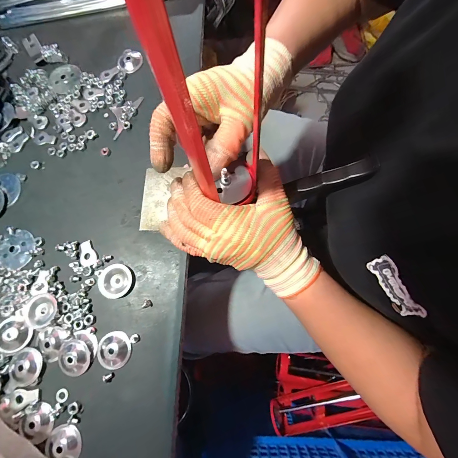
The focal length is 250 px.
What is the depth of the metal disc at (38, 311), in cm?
25.5
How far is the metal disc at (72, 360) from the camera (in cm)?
24.6
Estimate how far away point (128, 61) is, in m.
0.330
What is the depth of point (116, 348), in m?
0.243
